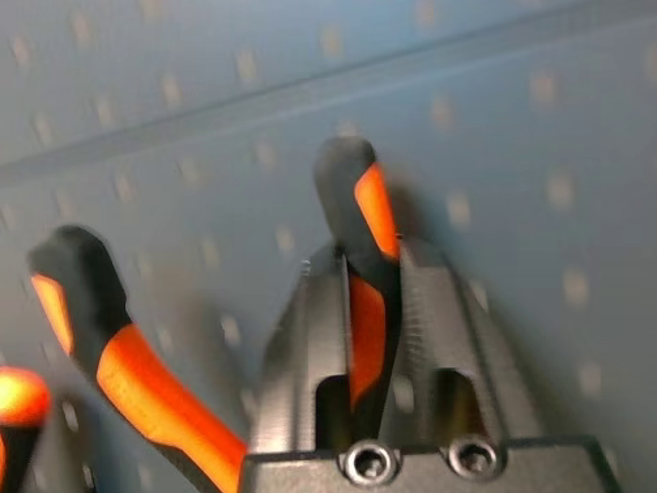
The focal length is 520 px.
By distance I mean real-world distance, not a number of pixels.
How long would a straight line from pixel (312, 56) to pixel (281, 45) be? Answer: 0.4 inches.
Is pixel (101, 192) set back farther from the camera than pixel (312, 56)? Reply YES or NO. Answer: YES.
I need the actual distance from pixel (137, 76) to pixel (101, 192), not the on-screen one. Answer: 1.5 inches.
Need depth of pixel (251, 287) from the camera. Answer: 6.1 inches.
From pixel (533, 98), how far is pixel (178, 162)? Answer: 3.9 inches.
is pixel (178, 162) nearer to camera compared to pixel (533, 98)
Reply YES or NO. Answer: NO.
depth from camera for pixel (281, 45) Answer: 5.4 inches.
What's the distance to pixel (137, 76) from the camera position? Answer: 6.0 inches.
